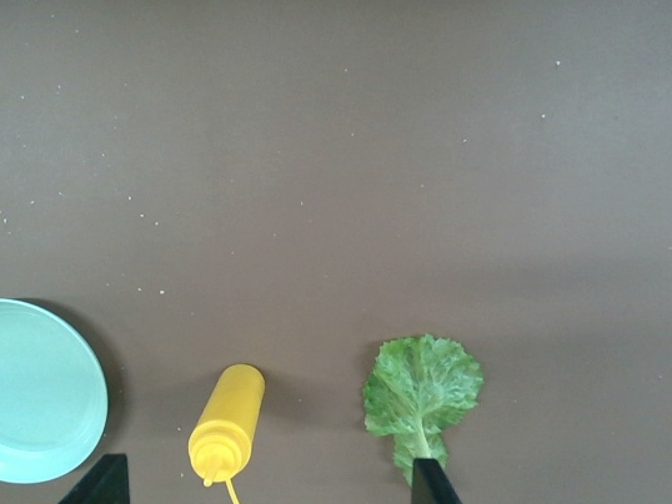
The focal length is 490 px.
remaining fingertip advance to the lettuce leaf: 0.297 meters
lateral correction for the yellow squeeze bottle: Left by 0.049 meters
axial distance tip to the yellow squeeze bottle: 0.179 meters
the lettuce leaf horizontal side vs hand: Right
